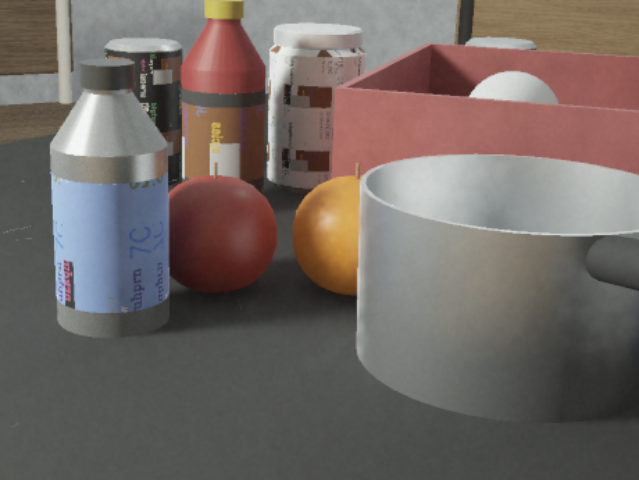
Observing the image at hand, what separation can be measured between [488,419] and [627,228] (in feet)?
0.538

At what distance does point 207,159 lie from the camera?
2.676 feet

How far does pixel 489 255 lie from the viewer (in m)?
0.485

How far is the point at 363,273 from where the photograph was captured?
0.554 meters

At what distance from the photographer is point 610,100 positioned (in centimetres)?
94.0

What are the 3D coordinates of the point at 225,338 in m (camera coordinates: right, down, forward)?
(-0.053, 0.056, 0.593)

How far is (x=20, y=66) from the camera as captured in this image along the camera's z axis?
2.222 m

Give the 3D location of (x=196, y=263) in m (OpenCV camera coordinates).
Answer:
(-0.074, 0.014, 0.629)

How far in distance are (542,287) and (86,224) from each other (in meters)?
0.246

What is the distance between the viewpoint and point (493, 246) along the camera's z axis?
48.3 cm

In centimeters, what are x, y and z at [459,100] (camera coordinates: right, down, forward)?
(9.0, -9.0, 68.3)

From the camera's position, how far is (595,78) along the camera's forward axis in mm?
939

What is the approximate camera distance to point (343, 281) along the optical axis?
64.2cm

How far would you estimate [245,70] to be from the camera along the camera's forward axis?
31.52 inches

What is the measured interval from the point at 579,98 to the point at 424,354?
0.502 m
